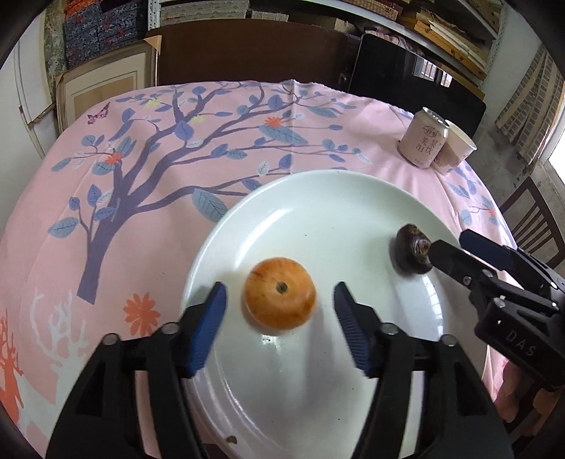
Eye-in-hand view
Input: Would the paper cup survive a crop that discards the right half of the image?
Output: No
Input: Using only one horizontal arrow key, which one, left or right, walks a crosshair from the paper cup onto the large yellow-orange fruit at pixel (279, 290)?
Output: Left
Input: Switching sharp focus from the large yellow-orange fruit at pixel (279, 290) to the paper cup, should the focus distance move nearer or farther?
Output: Farther
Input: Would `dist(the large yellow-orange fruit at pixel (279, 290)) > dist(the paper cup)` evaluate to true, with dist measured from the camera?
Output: No
